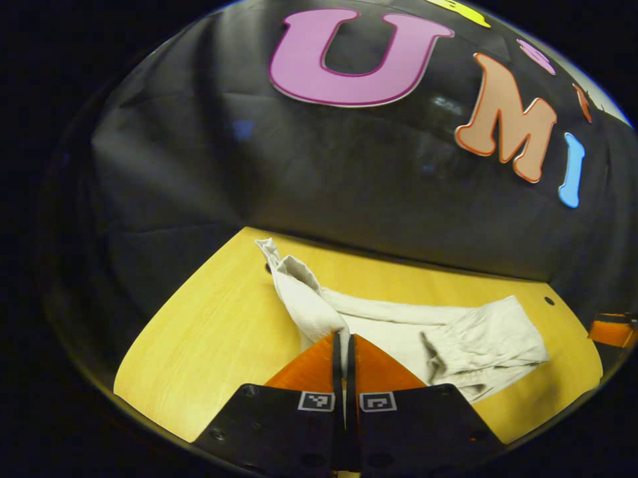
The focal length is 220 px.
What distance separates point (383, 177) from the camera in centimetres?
34.4

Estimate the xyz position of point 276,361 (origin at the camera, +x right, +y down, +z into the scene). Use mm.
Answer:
(-58, 172, 221)

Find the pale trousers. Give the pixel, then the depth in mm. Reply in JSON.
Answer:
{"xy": [428, 332], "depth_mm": 255}

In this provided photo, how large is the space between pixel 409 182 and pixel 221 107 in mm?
388

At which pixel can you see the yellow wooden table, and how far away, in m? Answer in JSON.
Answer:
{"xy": [215, 332], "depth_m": 0.242}

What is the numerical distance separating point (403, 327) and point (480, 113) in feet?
1.430

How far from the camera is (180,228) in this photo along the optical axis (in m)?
0.412

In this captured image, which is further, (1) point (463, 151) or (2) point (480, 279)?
(2) point (480, 279)

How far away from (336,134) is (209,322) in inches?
14.97

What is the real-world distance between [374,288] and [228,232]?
351mm

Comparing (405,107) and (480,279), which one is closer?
(405,107)

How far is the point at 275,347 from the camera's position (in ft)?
0.793

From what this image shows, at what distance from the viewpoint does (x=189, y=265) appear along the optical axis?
1.512 feet

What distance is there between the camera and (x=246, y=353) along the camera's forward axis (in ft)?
0.735

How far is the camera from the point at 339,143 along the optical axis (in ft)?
1.052

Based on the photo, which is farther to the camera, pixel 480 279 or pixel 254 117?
pixel 480 279

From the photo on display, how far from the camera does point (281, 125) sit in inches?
12.38

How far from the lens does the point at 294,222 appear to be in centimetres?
43.4

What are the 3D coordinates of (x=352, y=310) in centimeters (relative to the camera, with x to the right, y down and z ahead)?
(4.9, 12.3, 30.2)
